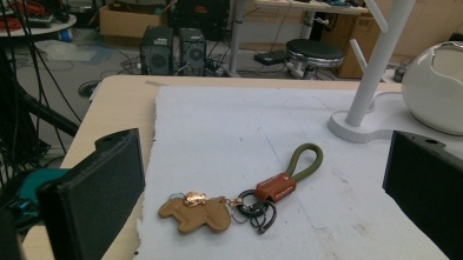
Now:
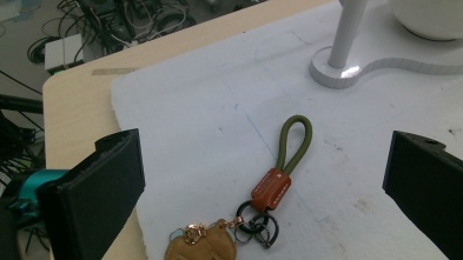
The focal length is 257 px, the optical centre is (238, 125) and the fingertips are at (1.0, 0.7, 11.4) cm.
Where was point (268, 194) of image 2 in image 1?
[272, 188]
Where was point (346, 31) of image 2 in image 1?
[361, 102]
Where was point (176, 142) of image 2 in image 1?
[199, 137]
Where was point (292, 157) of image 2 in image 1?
[301, 171]
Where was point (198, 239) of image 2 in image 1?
[196, 204]
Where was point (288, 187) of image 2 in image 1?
[292, 190]
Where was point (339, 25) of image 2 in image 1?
[355, 96]
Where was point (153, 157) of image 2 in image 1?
[177, 140]
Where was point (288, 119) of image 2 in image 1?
[302, 144]
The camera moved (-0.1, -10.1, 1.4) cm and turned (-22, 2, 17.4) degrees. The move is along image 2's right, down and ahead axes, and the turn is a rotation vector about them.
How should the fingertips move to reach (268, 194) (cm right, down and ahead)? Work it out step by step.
Same point in image 1: (272, 188)
Lens distortion: small
With the camera's turn undone = (272, 188) rotated by (22, -2, -17.4) degrees = (265, 78)
Disparity in y = 78 - 194 = -116 px
Pixels from centre = 78 - 125 = -47 px
Depth = (focal length * move down - pixels from centre * move ahead) / disparity = (257 * (-10.1) - (-47) * 1.4) / (-116) = (-2595.7 - (-65.8)) / (-116) = -2529.9 / (-116) = 21.8 cm
Right of the camera = (x - centre x) * depth / focal length = (268 - 238) * 21.8 / 257 = 2.5 cm
Down from the camera = (y - centre y) * depth / focal length = (194 - 125) * 21.8 / 257 = 5.9 cm
From the fingertips = (right, down, depth) - fingertips = (2.5, 5.9, 21.8) - (1.0, 0.7, 11.4) = (1.5, 5.2, 10.4) cm
Would the fingertips close on that exact spot? no
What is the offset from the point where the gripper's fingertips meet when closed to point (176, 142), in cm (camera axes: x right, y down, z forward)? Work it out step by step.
Same point in image 1: (199, 137)
Lens distortion: small
With the camera's turn undone = (199, 137) rotated by (22, -2, -17.4) degrees = (178, 50)
Disparity in y = 50 - 142 = -92 px
Pixels from centre = 50 - 125 = -75 px
Depth = (focal length * move down - pixels from centre * move ahead) / disparity = (257 * (-10.1) - (-75) * 1.4) / (-92) = (-2595.7 - (-105)) / (-92) = -2490.7 / (-92) = 27.1 cm
Right of the camera = (x - centre x) * depth / focal length = (176 - 238) * 27.1 / 257 = -6.5 cm
Down from the camera = (y - centre y) * depth / focal length = (142 - 125) * 27.1 / 257 = 1.8 cm
From the fingertips = (right, down, depth) - fingertips = (-6.5, 1.8, 27.1) - (1.0, 0.7, 11.4) = (-7.5, 1.1, 15.7) cm
Would the fingertips close on that exact spot? no
